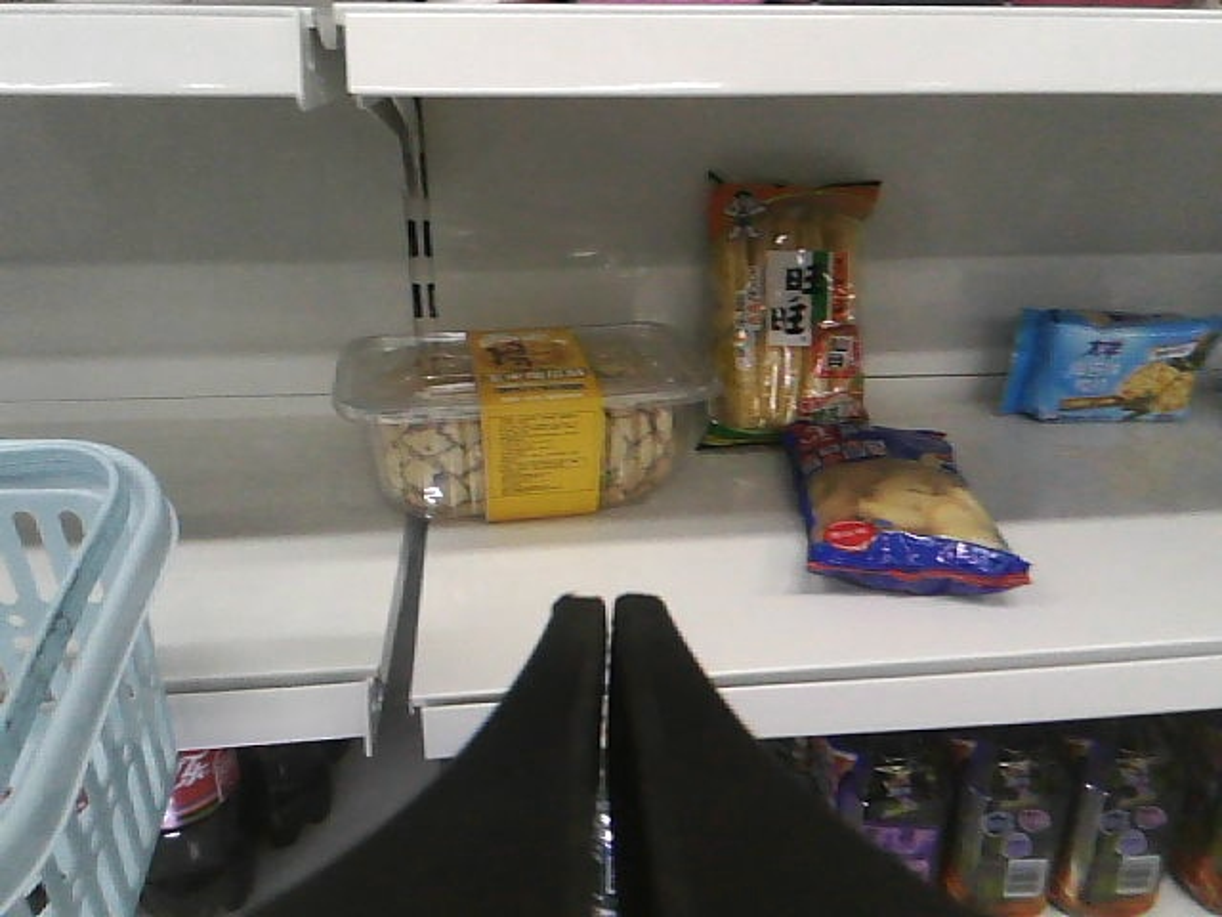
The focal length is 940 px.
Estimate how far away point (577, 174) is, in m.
0.72
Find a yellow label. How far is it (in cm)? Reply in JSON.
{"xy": [541, 400], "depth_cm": 56.2}
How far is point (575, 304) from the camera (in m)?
0.76
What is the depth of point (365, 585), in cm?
54.4
